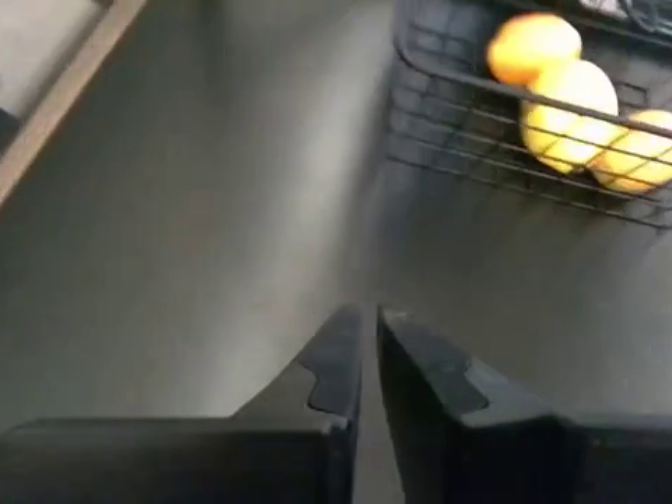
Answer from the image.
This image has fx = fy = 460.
### Report the depth value at the spot at pixel (x=338, y=212). Round it.
33 centimetres

### Seen from the camera, which is farther off, the spot at pixel (x=506, y=233) or the spot at pixel (x=571, y=107)?
the spot at pixel (x=506, y=233)

### Depth of the spot at pixel (x=317, y=374) from the viewer? Round it.
7 centimetres

### Estimate how far from the lens the spot at pixel (x=543, y=335) is. Round it.
32 centimetres

